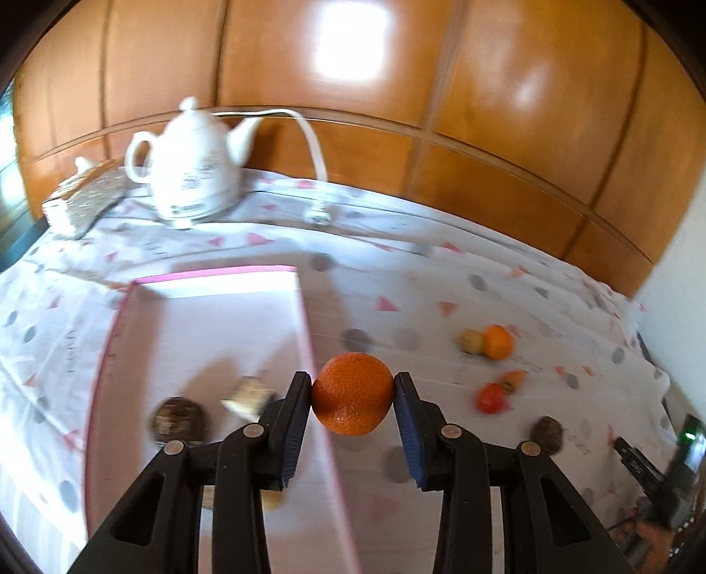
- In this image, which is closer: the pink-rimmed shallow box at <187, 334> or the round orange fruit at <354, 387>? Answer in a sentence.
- I'd say the round orange fruit.
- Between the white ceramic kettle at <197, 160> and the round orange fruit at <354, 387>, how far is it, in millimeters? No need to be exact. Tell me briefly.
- Looks like 360 mm.
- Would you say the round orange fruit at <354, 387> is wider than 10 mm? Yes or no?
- yes
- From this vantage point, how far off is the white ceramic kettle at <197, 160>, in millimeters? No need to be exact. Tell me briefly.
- About 284 mm from the camera.
